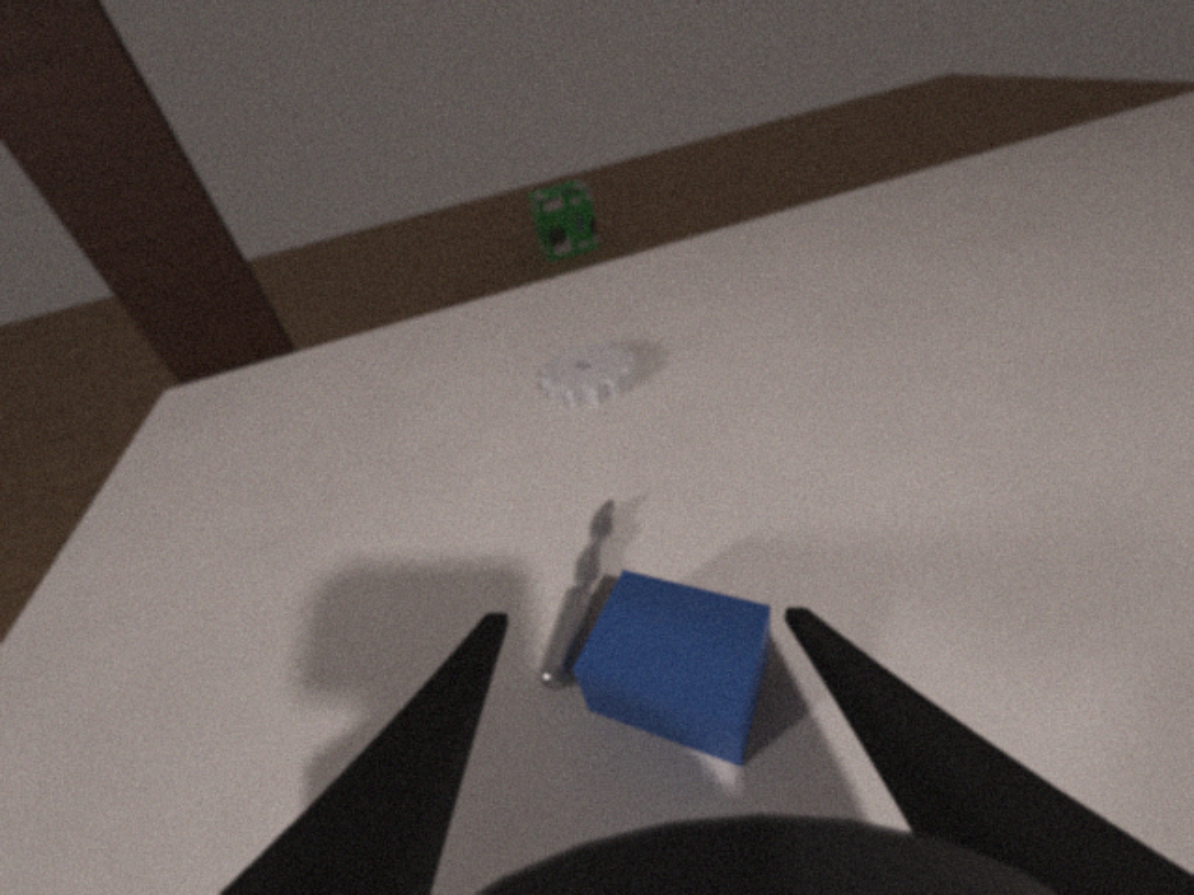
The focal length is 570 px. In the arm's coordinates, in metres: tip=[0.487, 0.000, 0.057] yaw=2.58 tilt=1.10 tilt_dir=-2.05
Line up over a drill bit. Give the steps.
Drill bit: at (577, 605)
Spot straight below the gripper: (650, 638)
Offset right in the picture ~ -0.025 m
Offset up in the picture ~ 0.026 m
Picture right, in the arm's axes = (cos(yaw), sin(yaw)) = (cos(2.58), sin(2.58)) = (-0.846, 0.533)
Picture up, in the arm's axes = (-sin(yaw), cos(yaw)) = (-0.533, -0.846)
Move = offset right * picture right + offset up * picture up = -0.025 * (-0.846, 0.533) + 0.026 * (-0.533, -0.846) = (0.007, -0.035) m
Target = tip + move = (0.487, 0.000) + (0.007, -0.035) = (0.494, -0.035) m
Distance to move = sqrt(0.007**2 + (-0.035)**2) = 0.036 m
Lined up before the move (within 0.02 m)? 0.036 >= 0.02, so no
